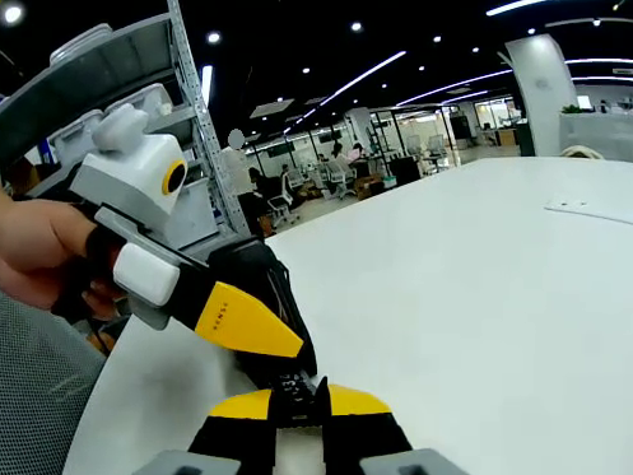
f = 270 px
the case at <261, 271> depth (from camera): 14.8 cm
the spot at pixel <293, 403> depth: 10.5 cm
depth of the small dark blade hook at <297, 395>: 11.1 cm
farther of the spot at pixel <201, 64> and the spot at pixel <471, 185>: The spot at pixel <201, 64>
